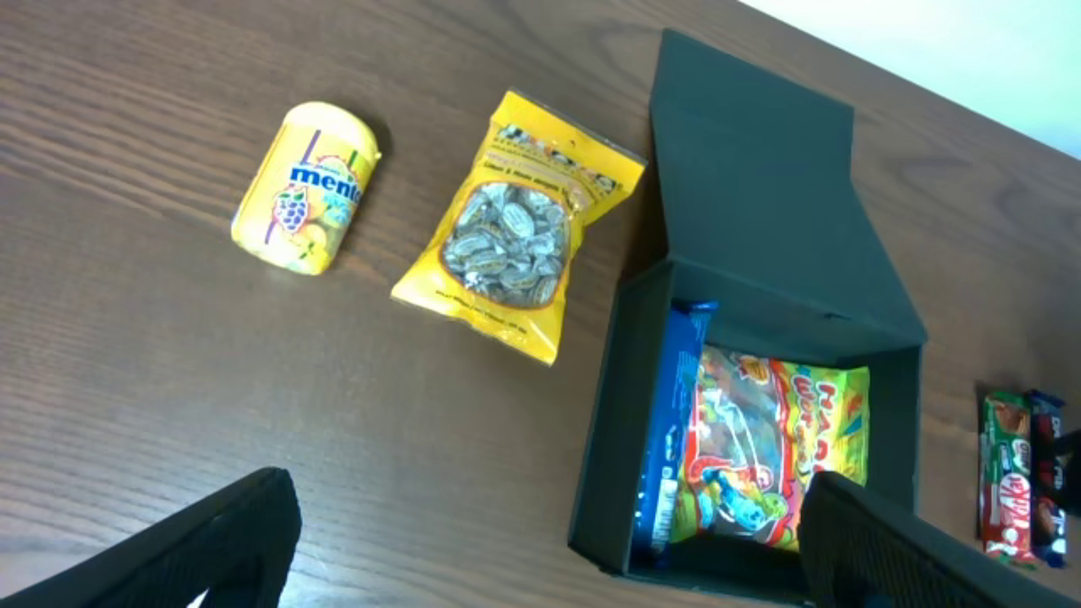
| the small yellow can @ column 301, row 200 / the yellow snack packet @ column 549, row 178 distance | 0.154 metres |
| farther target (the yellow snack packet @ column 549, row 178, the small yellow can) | the yellow snack packet |
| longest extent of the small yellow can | 0.097 metres |
